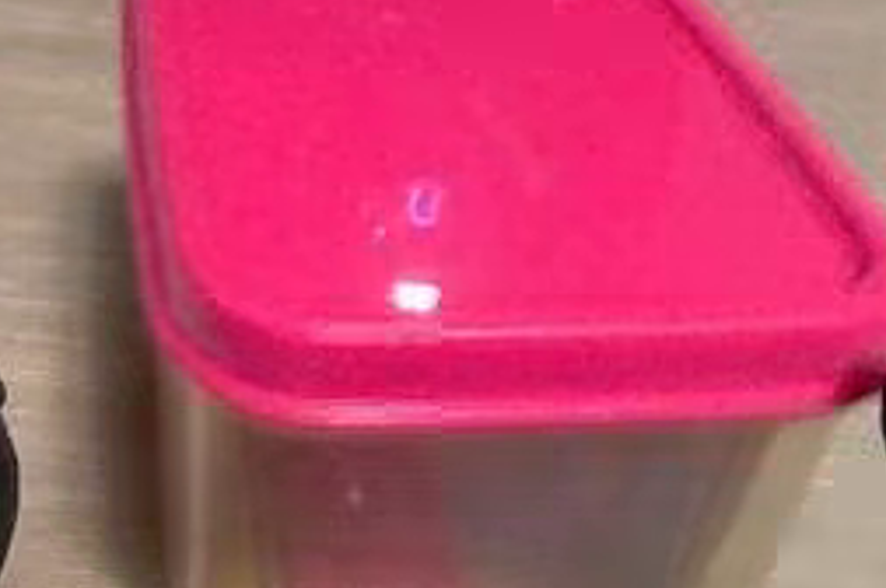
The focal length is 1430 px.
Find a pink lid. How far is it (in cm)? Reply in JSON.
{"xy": [464, 176], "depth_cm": 13.4}
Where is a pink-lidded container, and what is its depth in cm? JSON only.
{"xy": [520, 292], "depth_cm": 11.7}
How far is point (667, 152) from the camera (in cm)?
14.0
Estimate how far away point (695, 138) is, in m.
0.142
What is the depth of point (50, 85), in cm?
27.8
